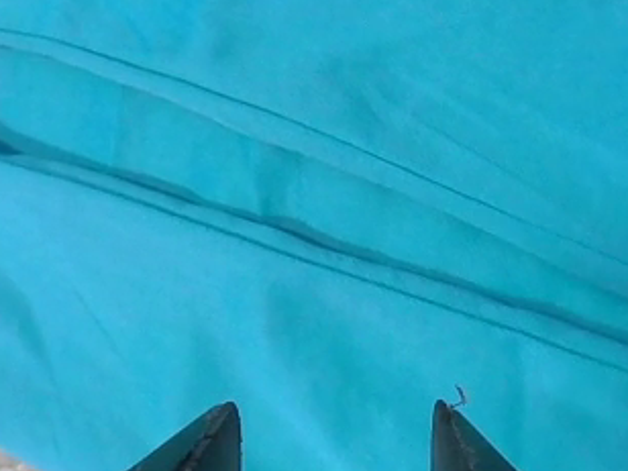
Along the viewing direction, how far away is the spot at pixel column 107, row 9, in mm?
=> The distance from the camera to the spot at pixel column 107, row 9 is 266 mm.
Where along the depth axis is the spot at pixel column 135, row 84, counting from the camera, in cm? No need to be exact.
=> The range from the camera to the spot at pixel column 135, row 84 is 26 cm.
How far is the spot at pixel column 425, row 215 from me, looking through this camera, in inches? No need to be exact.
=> The depth of the spot at pixel column 425, row 215 is 9 in.
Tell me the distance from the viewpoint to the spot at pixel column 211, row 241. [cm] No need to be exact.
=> The range from the camera to the spot at pixel column 211, row 241 is 26 cm.
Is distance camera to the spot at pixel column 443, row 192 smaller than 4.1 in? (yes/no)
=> no
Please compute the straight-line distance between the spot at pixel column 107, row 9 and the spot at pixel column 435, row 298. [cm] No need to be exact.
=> Taking depth into account, the spot at pixel column 107, row 9 and the spot at pixel column 435, row 298 are 14 cm apart.
